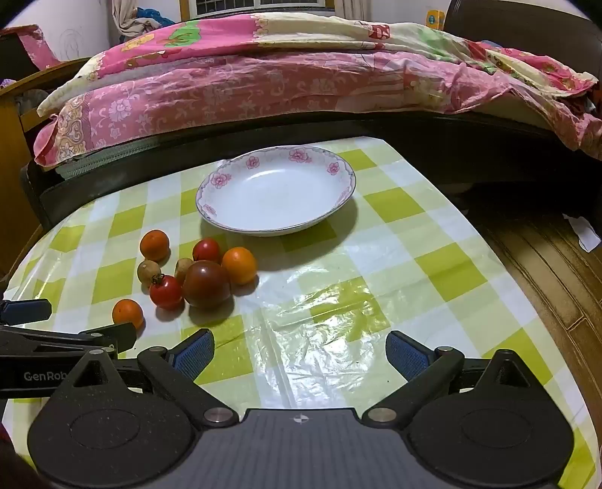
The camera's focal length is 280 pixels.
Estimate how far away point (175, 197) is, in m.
0.36
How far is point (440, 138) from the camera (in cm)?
46.1
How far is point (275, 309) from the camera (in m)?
0.23
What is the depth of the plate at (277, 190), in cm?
30.8
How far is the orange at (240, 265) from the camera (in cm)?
25.1
